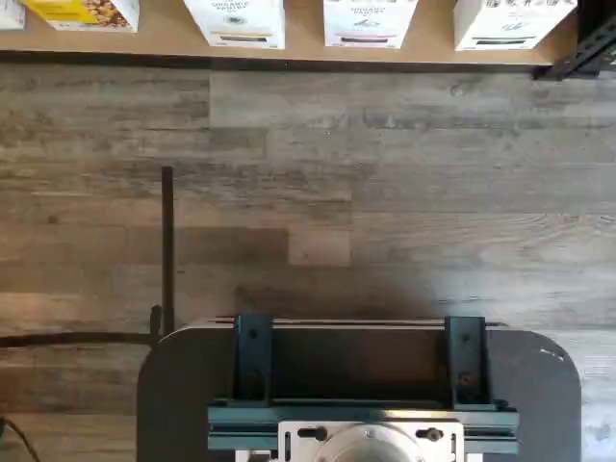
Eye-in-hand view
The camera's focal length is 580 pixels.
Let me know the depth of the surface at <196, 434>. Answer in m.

~0.660 meters

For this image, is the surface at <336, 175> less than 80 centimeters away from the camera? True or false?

false

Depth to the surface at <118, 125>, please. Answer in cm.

~100.2 centimeters

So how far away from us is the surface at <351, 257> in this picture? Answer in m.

~0.989 meters

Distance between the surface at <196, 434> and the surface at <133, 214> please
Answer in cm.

~46.7 centimeters

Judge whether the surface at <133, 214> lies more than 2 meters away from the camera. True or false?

false

